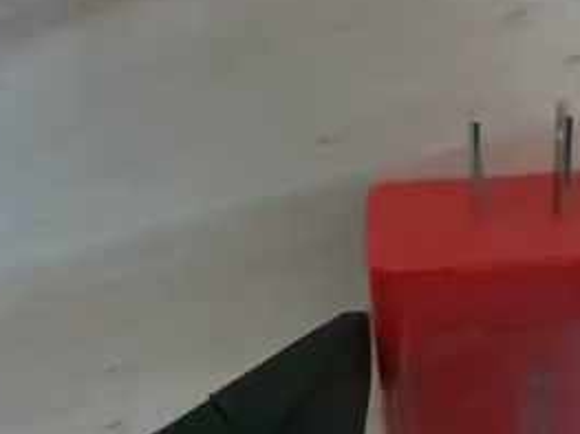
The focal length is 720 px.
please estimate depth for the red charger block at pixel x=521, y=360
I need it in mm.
97 mm
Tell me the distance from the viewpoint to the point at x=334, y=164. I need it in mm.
116 mm
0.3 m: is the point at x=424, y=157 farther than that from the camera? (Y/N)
N
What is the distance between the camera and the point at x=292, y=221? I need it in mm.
122 mm
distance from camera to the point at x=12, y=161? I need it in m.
0.121 m
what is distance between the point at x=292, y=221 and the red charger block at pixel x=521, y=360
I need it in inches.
1.8 in
